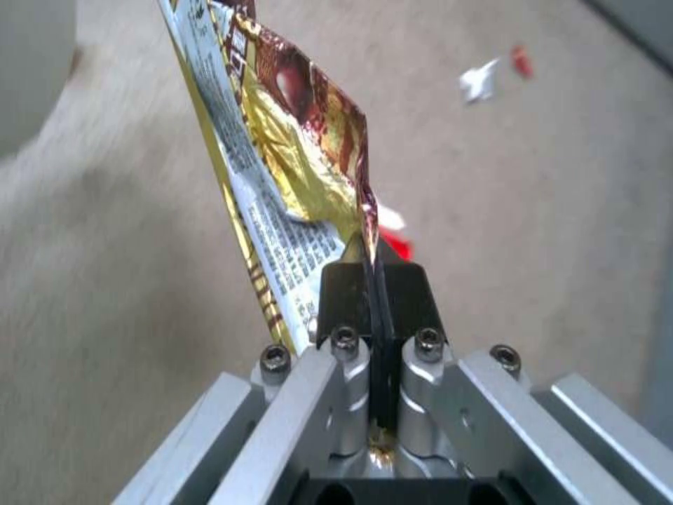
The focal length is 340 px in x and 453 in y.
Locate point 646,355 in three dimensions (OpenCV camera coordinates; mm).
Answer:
(479, 120, 532)

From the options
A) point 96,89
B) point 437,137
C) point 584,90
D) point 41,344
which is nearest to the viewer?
point 41,344

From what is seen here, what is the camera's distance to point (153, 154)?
1.501ft

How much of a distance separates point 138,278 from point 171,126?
177mm

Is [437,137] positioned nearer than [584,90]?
Yes

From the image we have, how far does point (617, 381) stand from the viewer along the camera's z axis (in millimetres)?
505

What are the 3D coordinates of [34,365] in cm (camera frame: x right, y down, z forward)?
(-30.4, 8.4, 34.1)

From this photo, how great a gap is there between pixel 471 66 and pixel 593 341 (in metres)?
0.450

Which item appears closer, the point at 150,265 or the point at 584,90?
the point at 150,265

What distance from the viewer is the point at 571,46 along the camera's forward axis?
32.60 inches

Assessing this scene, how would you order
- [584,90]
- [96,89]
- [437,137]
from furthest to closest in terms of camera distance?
[584,90]
[437,137]
[96,89]

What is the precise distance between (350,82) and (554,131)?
0.423 m

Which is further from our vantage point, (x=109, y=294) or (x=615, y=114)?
(x=615, y=114)

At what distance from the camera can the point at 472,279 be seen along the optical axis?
51.2 cm

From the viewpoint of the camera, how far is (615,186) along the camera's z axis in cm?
66.9

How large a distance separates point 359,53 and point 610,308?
1.778 ft

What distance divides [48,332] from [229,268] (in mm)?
187

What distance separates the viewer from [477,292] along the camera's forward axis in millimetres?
505

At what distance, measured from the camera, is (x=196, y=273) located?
0.413 meters

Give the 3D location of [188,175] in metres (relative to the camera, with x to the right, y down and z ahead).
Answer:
(-0.200, -0.078, 0.458)

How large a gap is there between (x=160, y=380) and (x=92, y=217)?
6.88 inches

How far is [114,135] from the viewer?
0.454 m

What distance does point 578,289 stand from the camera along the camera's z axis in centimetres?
55.2
